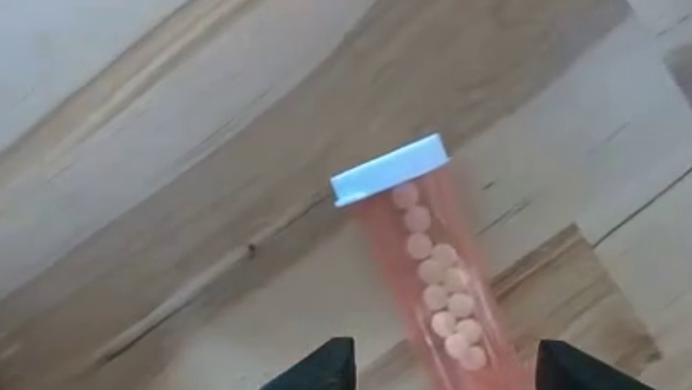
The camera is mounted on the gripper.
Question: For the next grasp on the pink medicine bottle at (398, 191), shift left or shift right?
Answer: Left, no doubt.

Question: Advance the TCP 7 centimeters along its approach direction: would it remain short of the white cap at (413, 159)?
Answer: no

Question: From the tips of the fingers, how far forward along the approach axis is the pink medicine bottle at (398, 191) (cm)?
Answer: Roughly 4.3 centimeters.

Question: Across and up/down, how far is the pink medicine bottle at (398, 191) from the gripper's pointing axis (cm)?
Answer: Move 1.2 centimeters left and 2.5 centimeters up.

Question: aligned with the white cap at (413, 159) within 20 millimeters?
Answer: no

